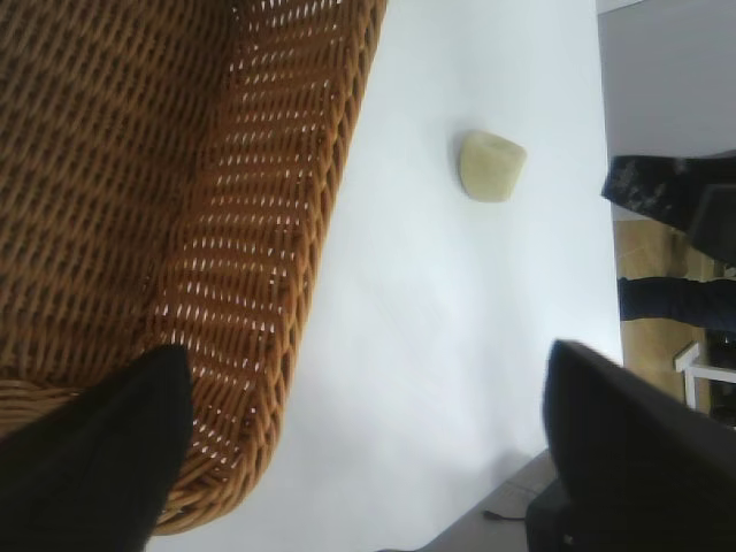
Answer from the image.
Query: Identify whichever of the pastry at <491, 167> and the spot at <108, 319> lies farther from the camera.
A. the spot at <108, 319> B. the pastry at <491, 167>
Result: B.
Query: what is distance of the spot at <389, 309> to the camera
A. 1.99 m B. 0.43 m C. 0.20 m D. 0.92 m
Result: B.
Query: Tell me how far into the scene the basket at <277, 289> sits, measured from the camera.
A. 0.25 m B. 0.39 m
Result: A.
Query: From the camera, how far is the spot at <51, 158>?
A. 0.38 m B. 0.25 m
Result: B.
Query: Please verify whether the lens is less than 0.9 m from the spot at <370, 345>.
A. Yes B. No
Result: A.
